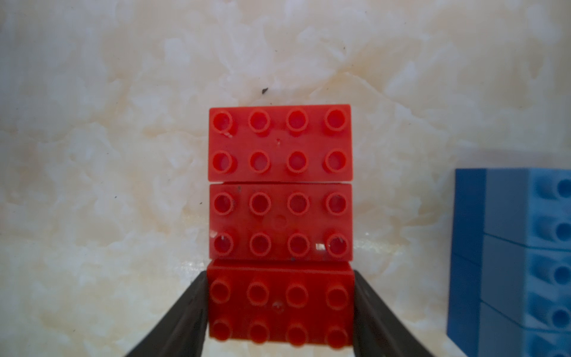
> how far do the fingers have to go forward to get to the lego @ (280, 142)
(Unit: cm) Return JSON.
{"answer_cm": 1.9}
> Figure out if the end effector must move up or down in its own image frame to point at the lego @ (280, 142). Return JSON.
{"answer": "up"}
